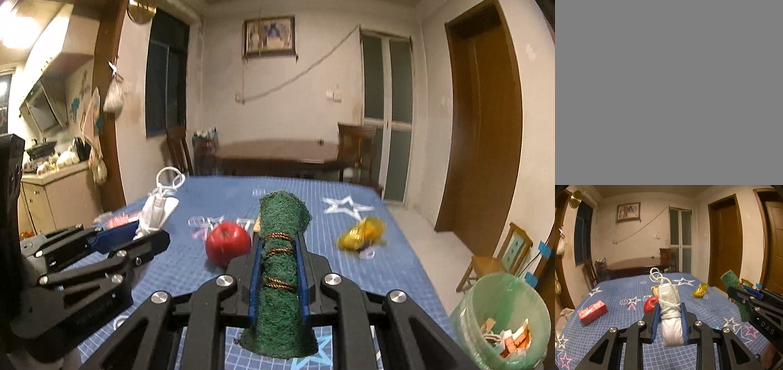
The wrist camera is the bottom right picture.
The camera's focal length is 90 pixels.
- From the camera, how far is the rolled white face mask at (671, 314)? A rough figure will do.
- 9 cm
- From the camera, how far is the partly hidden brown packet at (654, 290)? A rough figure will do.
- 44 cm
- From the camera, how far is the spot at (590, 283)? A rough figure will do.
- 134 cm
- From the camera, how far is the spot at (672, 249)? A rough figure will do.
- 209 cm
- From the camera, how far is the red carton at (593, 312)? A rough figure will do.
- 24 cm
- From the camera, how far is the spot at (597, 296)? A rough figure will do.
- 41 cm
